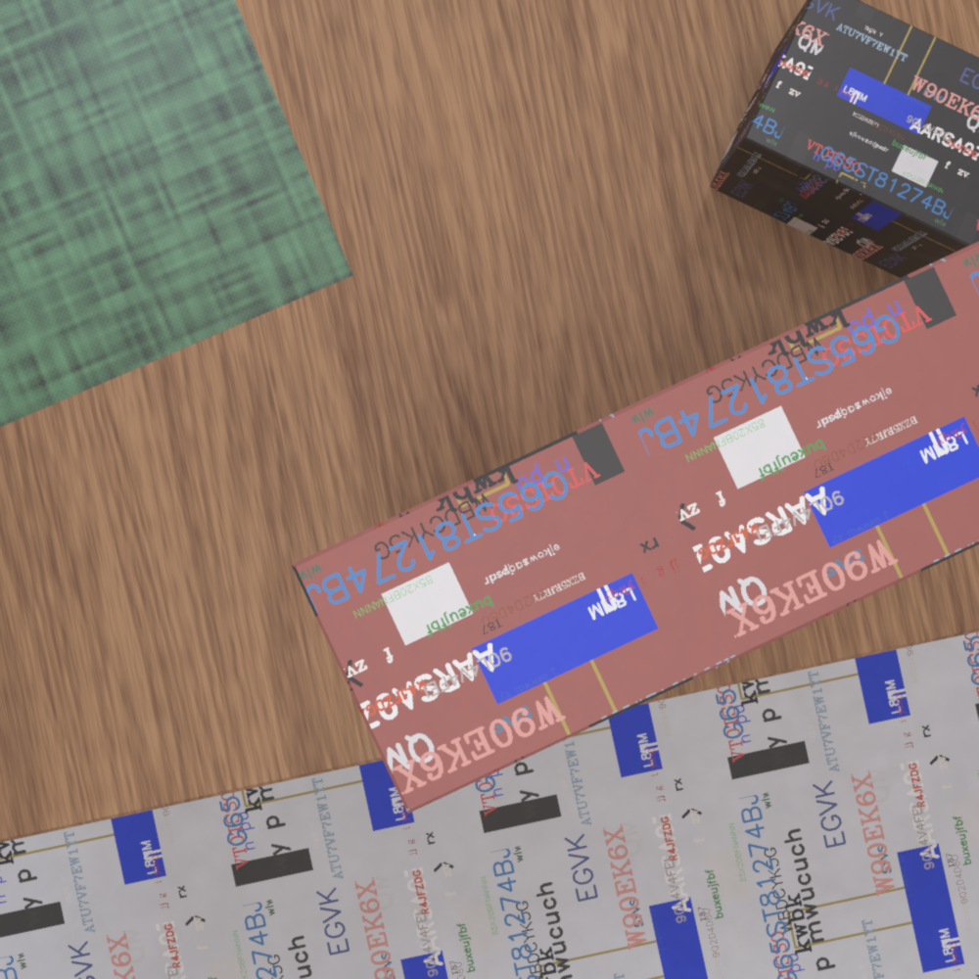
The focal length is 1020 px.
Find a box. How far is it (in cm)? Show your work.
Location: (663, 536)
Endpoints: (634, 404), (751, 651)
Apparent size = sqrt((751 - 634)^2 + (651 - 404)^2) = 273 px
Physical size: about 5.7 cm
Depth = focal length * physical size / apparent size = 1020 * 5.7 / 273 = 21.3 cm
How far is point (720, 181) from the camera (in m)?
0.460
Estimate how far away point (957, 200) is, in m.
0.408
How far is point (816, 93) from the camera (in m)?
0.408
